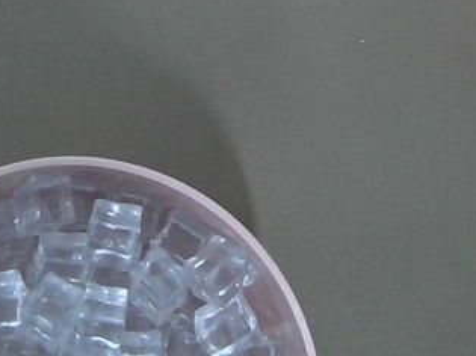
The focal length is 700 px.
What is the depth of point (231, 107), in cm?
37.7
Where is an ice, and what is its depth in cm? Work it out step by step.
Position in the image: (222, 328)
Edge pixels: (198, 338), (253, 311)
Span in pixels = √((253 − 198)² + (338 − 311)²) = 61 px
Physical span ≈ 2.8 cm
Depth = focal length × physical span / span in pixels = 700 × 2.8 / 61 = 32.1 cm
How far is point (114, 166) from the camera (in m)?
0.28
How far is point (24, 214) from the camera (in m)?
0.31
